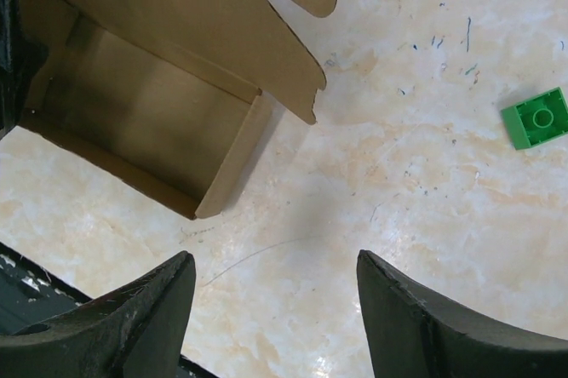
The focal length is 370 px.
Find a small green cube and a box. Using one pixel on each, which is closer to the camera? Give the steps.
Small green cube: pixel (536, 119), depth ≈ 25.3 cm
Box: pixel (146, 100), depth ≈ 29.4 cm
Comparison: 25.3 < 29.4
Answer: small green cube
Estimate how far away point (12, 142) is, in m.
0.310
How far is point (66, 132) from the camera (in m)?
0.297
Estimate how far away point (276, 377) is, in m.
0.300
